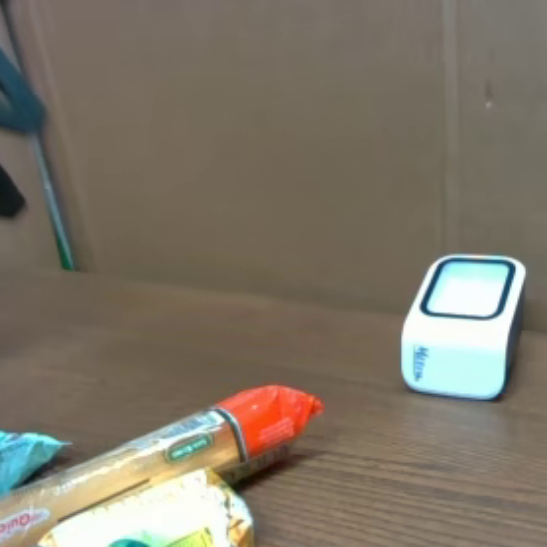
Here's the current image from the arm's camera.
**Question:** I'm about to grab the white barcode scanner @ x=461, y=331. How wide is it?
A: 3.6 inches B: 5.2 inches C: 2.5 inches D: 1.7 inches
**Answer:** A

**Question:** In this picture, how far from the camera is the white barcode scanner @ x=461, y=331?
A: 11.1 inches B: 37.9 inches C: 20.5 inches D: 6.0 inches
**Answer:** C

